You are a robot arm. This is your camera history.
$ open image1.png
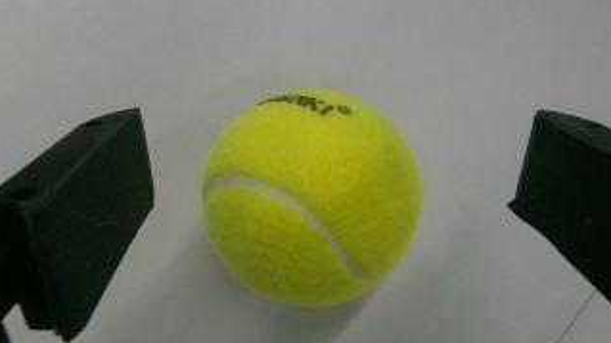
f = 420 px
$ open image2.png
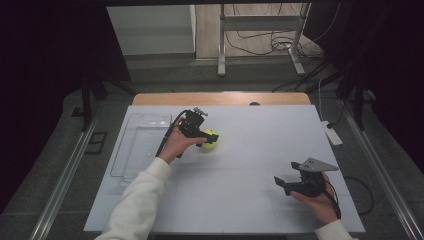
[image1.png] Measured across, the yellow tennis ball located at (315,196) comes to 6 centimetres.
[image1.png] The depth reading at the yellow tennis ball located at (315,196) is 10 centimetres.
